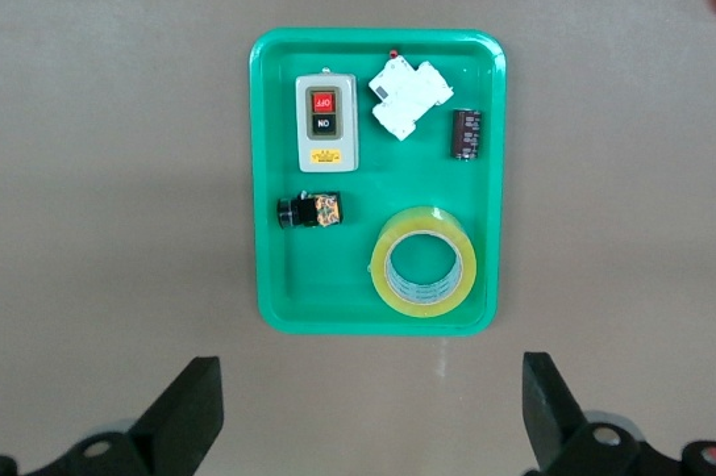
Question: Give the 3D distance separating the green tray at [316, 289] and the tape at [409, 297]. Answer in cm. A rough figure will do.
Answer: 11 centimeters

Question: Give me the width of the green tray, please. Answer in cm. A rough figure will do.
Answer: 26 centimeters

